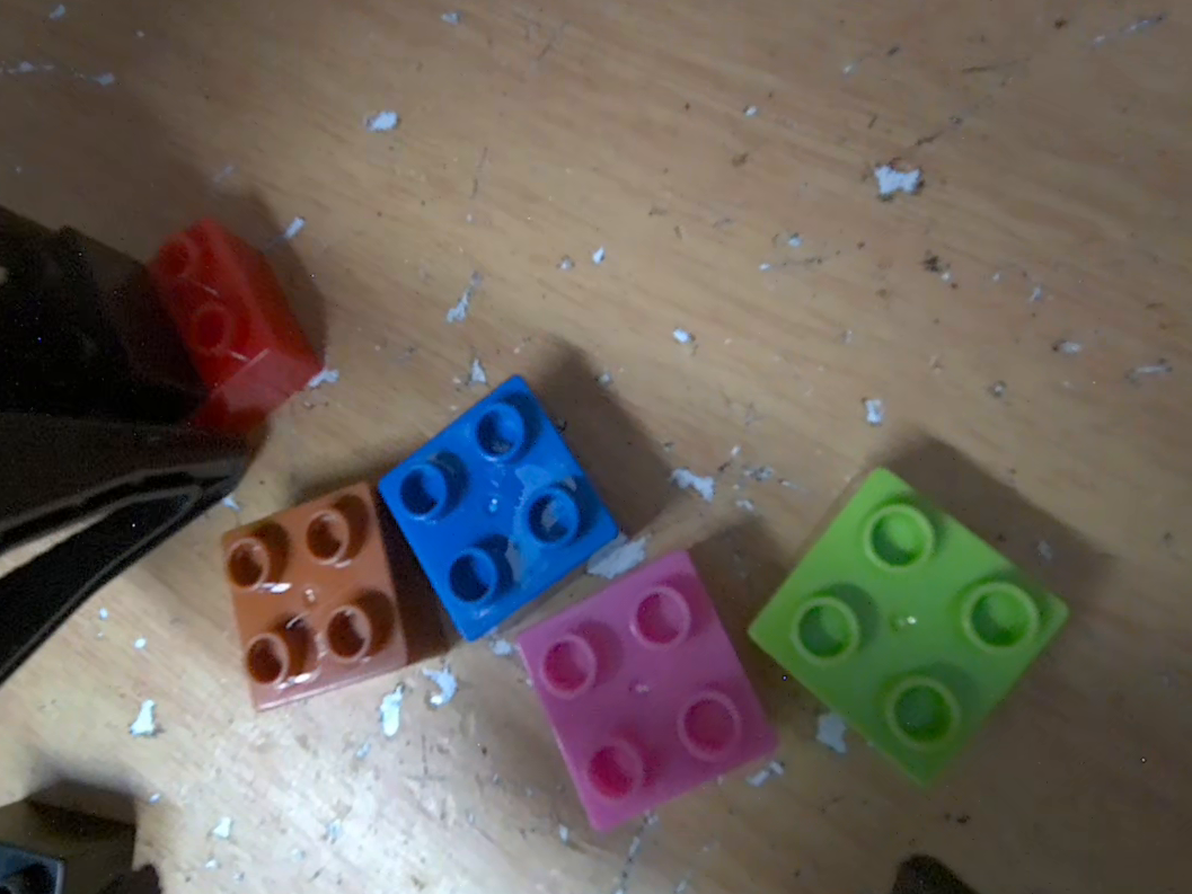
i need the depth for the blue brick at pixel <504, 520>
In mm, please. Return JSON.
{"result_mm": 127}
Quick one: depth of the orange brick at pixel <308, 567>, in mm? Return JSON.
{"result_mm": 135}
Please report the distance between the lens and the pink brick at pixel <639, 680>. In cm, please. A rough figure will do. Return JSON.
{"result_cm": 12}
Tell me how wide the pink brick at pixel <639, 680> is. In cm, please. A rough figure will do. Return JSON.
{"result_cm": 3}
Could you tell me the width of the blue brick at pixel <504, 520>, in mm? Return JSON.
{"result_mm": 31}
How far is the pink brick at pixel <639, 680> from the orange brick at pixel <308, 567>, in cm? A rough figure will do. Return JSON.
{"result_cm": 6}
